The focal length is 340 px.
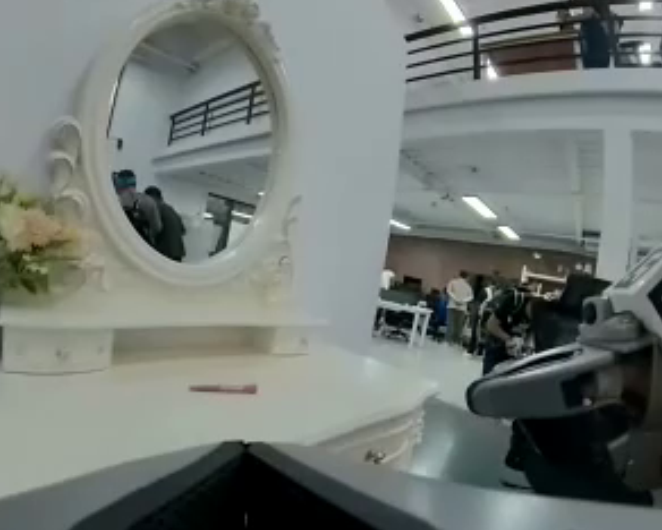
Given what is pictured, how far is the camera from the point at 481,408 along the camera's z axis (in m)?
0.243

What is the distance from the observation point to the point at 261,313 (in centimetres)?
81.1

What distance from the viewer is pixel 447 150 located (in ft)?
13.341

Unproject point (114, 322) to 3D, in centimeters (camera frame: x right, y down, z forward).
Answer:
(-34.3, 9.4, 47.0)

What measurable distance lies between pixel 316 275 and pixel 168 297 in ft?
1.650

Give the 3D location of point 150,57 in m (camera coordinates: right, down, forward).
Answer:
(-0.356, -0.449, 0.593)

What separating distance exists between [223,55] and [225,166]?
282mm

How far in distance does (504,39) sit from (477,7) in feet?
5.657

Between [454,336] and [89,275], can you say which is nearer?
[89,275]

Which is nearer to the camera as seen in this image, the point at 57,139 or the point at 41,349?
the point at 41,349

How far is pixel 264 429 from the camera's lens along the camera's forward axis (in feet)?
1.439

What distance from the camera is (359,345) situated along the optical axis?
54.05 inches

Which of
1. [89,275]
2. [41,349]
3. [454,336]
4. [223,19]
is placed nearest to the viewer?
[41,349]

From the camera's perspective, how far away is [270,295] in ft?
2.987

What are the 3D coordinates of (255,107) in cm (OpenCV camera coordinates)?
(-18.6, -42.1, 84.9)

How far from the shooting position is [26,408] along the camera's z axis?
0.294 meters

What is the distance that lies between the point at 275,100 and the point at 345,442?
0.825 meters

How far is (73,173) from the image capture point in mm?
482

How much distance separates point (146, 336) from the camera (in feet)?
1.967

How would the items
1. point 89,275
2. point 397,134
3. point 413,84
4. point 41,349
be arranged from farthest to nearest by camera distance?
point 413,84 → point 397,134 → point 89,275 → point 41,349

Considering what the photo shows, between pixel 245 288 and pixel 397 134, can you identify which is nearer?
pixel 245 288

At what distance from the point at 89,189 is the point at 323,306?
30.96 inches

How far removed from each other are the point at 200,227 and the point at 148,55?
40.4 centimetres
